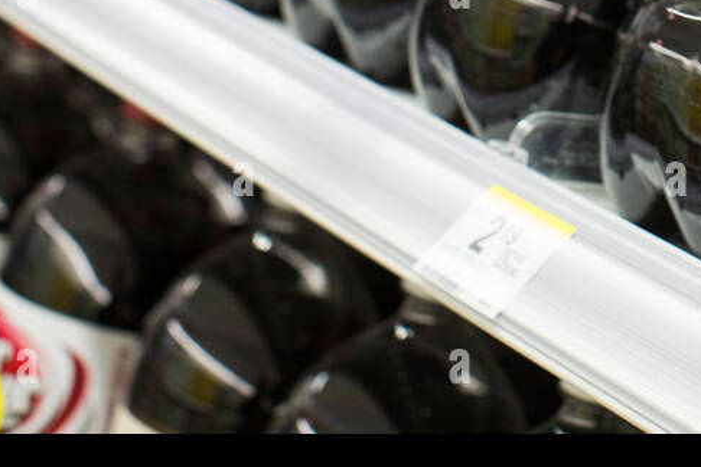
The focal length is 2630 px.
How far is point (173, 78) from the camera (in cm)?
94.7
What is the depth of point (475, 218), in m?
0.826
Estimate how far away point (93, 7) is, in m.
1.000
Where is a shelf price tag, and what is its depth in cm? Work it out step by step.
Location: (492, 250)
Opposite edges: (433, 286), (553, 214)
Apparent size = sqrt((553 - 433)^2 + (286 - 214)^2) = 140 px
Physical size: about 4.3 cm
Depth = focal length * physical size / apparent size = 2630 * 4.3 / 140 = 80.8 cm
